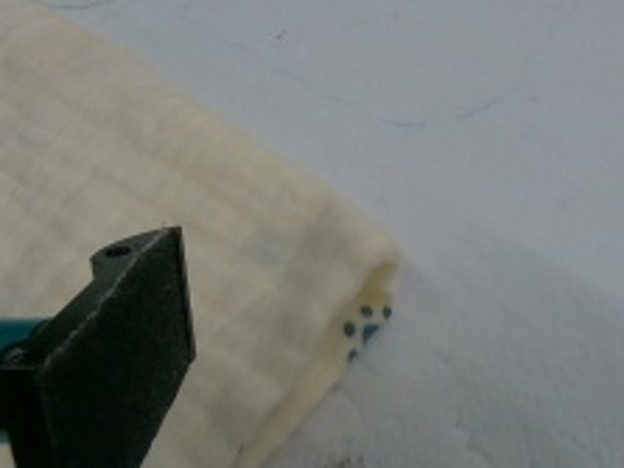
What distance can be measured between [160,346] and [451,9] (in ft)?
0.538

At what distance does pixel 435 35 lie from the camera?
20.1cm

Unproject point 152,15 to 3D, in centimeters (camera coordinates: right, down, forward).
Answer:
(-5.5, -7.6, 21.8)

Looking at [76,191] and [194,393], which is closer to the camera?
[194,393]

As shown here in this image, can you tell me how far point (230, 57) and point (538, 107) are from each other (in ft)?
0.330

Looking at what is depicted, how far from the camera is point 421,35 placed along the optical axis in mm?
202

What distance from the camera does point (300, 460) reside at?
13.4cm

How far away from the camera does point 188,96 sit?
19.2 cm

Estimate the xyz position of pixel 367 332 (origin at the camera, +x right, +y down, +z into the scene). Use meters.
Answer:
(0.014, 0.024, 0.148)

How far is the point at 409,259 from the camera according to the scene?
0.518 ft

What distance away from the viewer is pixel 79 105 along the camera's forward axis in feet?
0.642

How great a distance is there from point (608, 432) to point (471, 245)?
5.6 centimetres

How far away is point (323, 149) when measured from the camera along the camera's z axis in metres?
0.179

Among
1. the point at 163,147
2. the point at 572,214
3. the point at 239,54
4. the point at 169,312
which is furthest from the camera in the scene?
the point at 239,54

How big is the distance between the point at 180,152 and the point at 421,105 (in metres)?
0.073

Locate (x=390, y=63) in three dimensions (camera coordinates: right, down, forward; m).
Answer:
(0.026, -0.056, 0.196)

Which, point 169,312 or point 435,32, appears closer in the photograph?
point 169,312

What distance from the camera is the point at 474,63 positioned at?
0.634ft

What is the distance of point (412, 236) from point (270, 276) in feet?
0.130

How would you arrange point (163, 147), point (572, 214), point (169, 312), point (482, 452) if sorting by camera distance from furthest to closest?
point (163, 147), point (572, 214), point (482, 452), point (169, 312)

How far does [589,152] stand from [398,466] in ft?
0.343

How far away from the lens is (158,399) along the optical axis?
9.2 cm

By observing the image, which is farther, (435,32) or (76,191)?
(435,32)
